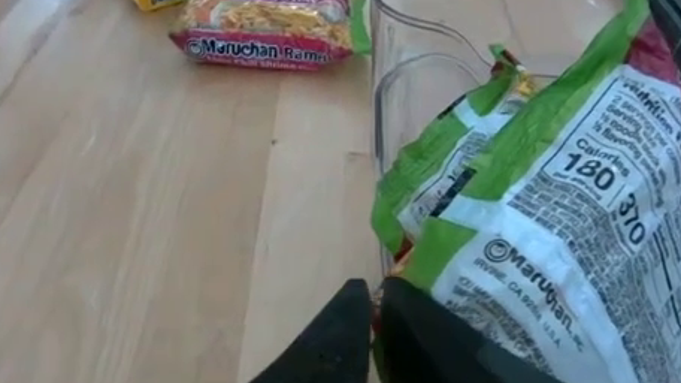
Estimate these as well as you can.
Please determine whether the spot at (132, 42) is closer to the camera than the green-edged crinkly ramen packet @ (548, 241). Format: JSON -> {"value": false}
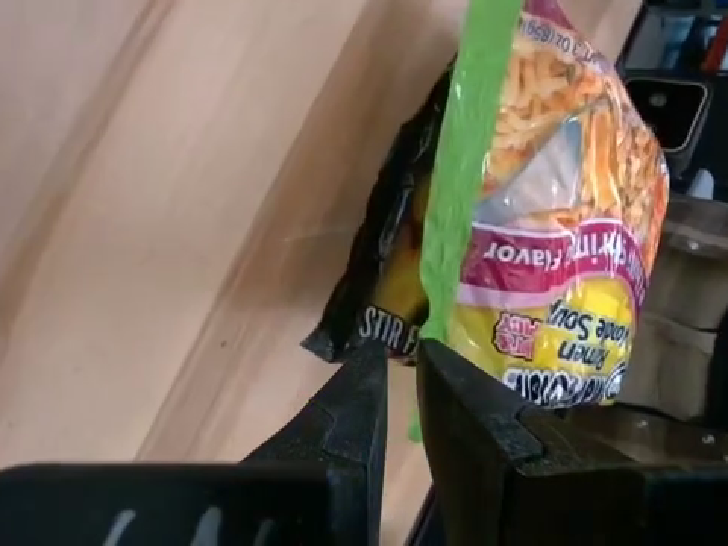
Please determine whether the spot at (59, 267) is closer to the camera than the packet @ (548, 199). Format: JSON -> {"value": true}
